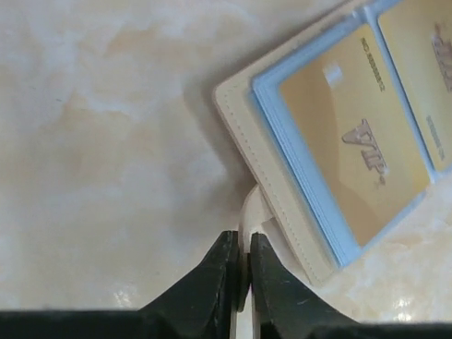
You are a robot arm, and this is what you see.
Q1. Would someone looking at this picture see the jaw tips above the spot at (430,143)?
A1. No.

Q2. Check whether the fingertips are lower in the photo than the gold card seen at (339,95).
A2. Yes.

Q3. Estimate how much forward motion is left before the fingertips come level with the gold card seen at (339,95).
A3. It's 0.059 metres.

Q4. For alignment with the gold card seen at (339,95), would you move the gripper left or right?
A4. Confirmed: right.

